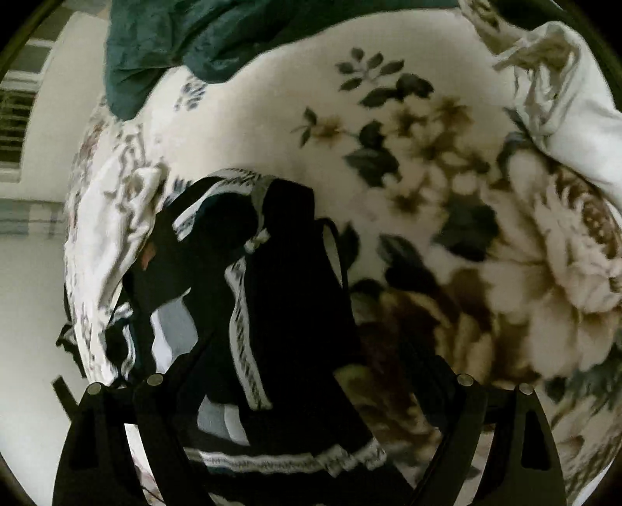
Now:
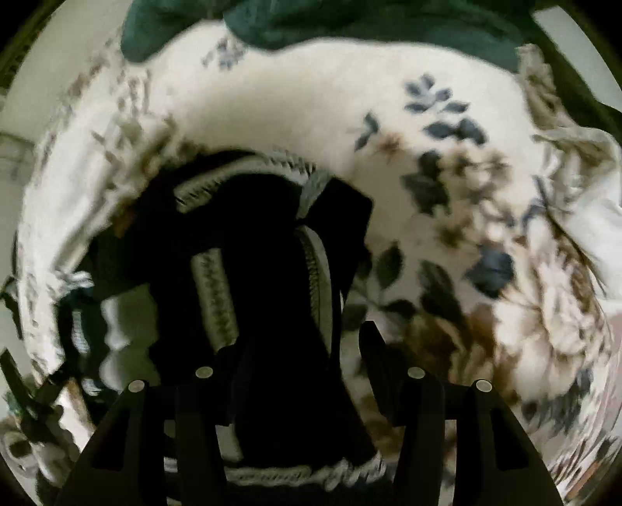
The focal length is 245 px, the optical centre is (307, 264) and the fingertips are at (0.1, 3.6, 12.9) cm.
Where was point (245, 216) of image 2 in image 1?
[218, 232]
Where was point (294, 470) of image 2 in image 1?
[285, 458]
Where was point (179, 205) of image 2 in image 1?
[177, 235]
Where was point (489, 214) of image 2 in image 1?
[451, 166]
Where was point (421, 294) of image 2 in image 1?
[385, 270]
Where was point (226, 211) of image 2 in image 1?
[206, 232]
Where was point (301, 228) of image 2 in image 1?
[263, 232]
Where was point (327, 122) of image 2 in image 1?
[273, 129]
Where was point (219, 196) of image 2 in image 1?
[199, 220]
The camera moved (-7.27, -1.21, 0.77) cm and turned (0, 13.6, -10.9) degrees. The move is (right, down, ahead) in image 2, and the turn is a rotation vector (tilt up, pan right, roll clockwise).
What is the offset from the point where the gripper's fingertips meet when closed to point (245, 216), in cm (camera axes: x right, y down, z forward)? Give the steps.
Same point in image 1: (218, 232)
Lens distortion: small
With the camera's turn undone = (218, 232) rotated by (0, -13.6, 10.9) degrees = (154, 204)
Parallax in x = 154 − 245 = -91 px
Pixels from centre = 154 − 307 = -153 px
Depth = (focal length × move right − pixels from centre × move ahead) ÷ parallax = (245 × (-7.27) − (-153) × 0.77) ÷ (-91) = (-1781.15 − (-117.81)) ÷ (-91) = -1663.34 ÷ (-91) = 18.3 cm
Right of the camera ≈ -4.8 cm
Down from the camera ≈ -3.7 cm
From the fingertips = (right, down, depth) − fingertips = (-4.8, -3.7, 18.3) − (0.1, 3.6, 12.9) = (-4.9, -7.3, 5.4) cm
Would the fingertips close on that exact spot? no
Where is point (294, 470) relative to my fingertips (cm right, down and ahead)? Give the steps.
Same point in image 1: (285, 458)
Lens distortion: too large to triangulate
Depth by eye ≈ 16.5 cm
Right of the camera ≈ -1.2 cm
Down from the camera ≈ 19.0 cm
From the fingertips = (right, down, depth) − fingertips = (-1.2, 19.0, 16.5) − (0.1, 3.6, 12.9) = (-1.3, 15.4, 3.6) cm
Would the fingertips close on that exact spot? no
